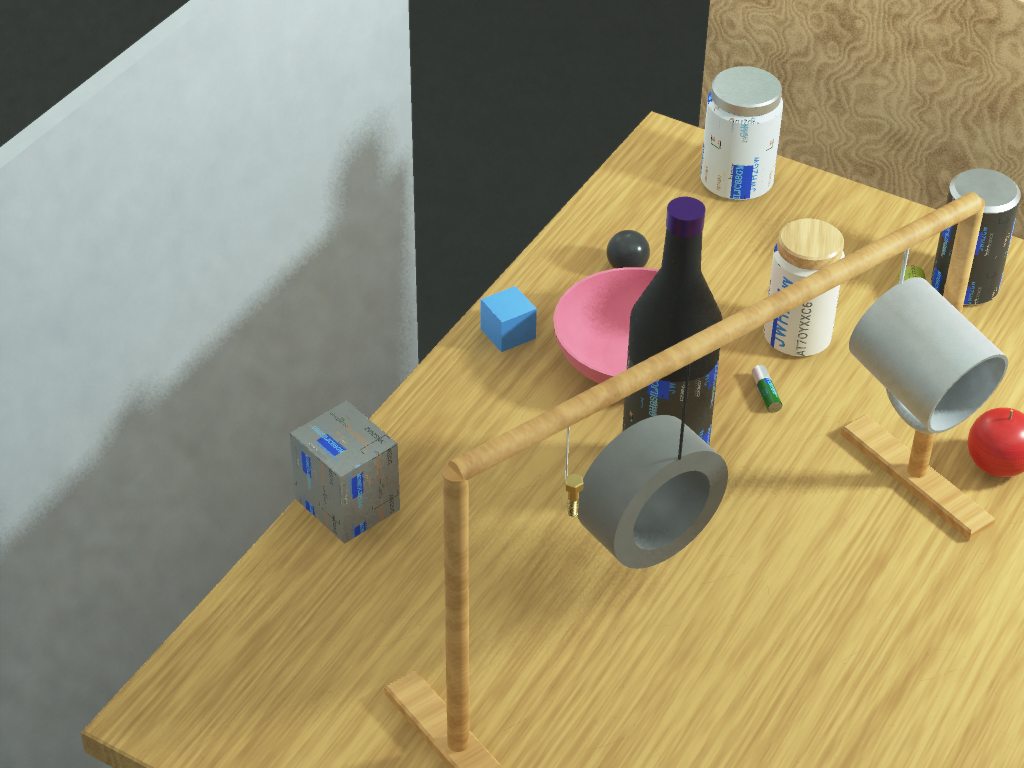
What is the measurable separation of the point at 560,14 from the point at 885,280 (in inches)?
69.76

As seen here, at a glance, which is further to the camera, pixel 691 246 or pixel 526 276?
pixel 526 276

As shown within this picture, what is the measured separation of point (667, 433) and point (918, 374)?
0.647 feet

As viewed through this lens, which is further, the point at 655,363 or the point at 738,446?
the point at 738,446

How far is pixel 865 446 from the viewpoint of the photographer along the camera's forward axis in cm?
181.7

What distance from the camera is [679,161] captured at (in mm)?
2135

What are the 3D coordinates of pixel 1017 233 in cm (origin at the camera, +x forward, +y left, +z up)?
(224.3, -55.6, 16.6)

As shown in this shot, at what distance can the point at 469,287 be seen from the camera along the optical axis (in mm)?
3109

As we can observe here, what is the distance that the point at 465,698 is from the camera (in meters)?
1.526

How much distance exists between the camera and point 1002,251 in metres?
1.931

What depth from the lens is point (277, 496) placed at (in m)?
2.465

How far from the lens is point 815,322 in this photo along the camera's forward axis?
74.10 inches

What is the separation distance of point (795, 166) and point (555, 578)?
2.062ft

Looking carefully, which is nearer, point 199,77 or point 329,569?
point 329,569

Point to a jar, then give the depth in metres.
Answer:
(793, 264), 1.843 metres

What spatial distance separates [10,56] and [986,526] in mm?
2305

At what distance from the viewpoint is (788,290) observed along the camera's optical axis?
4.907 feet

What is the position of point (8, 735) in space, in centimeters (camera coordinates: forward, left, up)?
(211.8, 52.3, -36.5)
